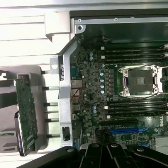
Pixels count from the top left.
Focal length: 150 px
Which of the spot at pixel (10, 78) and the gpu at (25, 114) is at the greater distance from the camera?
The spot at pixel (10, 78).

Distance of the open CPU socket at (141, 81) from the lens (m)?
About 0.350 m.

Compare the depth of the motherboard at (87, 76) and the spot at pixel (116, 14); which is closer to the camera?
The spot at pixel (116, 14).

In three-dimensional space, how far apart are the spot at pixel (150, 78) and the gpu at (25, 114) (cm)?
About 28.7 cm.

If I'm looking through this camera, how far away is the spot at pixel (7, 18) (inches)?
About 15.1 in.

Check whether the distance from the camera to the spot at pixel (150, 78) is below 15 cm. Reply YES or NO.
NO.

